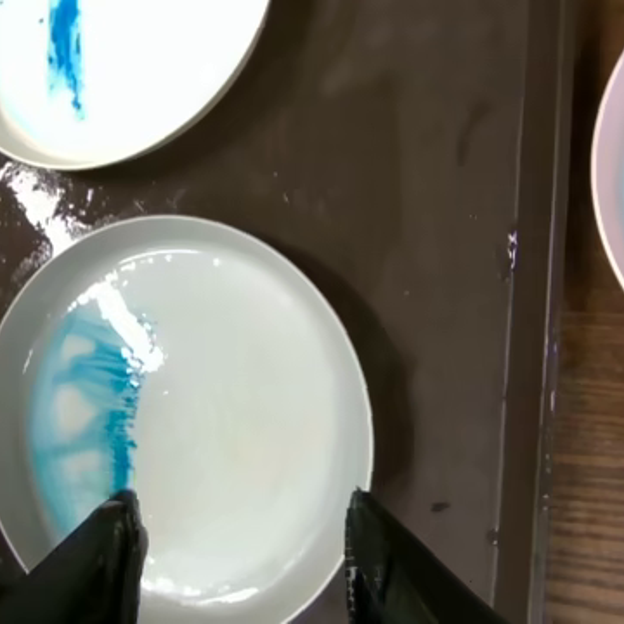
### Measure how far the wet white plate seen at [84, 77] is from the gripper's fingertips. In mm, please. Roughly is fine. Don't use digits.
two hundred fifty-five millimetres

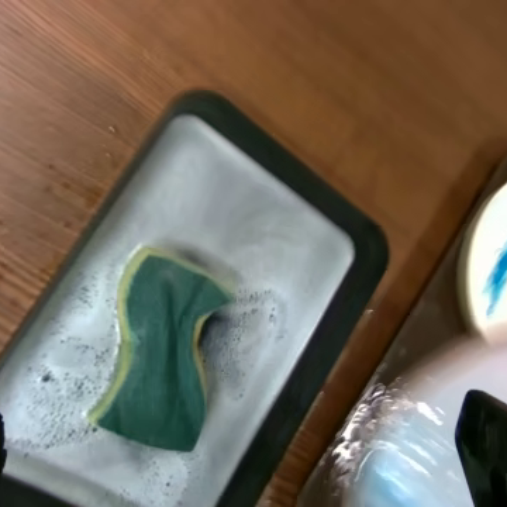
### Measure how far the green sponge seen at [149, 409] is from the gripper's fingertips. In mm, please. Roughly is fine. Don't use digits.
one hundred ninety-nine millimetres

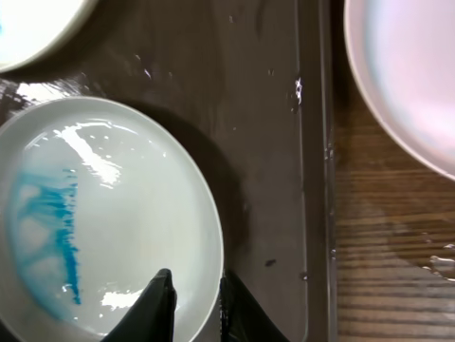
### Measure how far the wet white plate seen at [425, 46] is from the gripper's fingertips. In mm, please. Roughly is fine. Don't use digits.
one hundred sixty-seven millimetres

